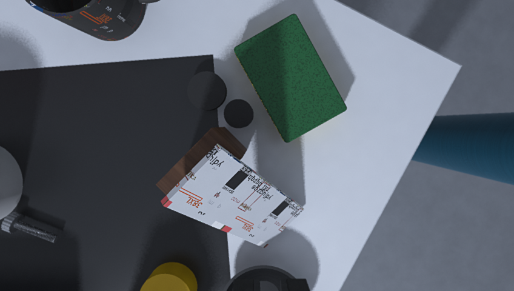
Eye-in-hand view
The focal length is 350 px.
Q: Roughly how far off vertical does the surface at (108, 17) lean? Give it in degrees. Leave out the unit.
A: 1
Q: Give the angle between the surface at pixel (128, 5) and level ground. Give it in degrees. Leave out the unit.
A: 89
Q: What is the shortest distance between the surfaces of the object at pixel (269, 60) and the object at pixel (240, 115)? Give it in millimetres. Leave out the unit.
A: 11
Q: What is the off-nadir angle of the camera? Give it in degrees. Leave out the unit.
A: 4
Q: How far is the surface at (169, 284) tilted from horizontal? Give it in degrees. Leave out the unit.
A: 0
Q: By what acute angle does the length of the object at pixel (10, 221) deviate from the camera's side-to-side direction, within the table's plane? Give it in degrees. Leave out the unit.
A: 22
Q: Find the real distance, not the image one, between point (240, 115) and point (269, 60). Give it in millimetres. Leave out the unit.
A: 55
